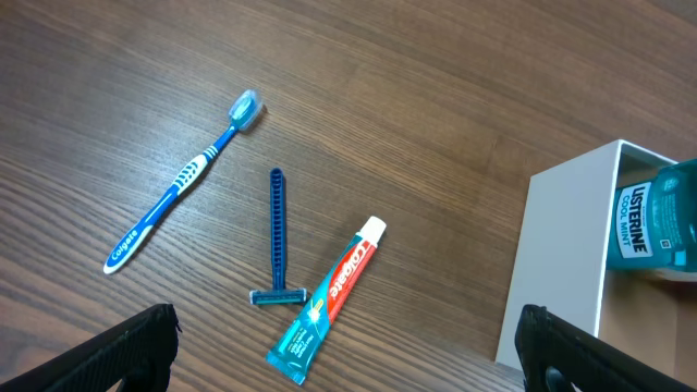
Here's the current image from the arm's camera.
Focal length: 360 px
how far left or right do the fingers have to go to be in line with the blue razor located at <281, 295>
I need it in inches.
Left 2.1in.
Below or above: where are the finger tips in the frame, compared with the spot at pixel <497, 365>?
Above.
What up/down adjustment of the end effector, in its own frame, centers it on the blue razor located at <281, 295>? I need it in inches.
Down 4.8in.
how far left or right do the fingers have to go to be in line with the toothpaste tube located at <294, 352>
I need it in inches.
Left 1.6in.
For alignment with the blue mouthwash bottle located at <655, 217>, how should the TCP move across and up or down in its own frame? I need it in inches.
Right 8.5in and down 1.9in.
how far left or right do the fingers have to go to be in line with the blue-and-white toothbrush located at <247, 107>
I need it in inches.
Left 3.4in.
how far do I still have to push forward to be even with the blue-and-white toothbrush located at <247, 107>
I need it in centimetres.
23.7cm.
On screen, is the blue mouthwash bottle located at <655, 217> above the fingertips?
Yes.
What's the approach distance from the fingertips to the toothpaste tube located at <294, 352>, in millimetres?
122mm.
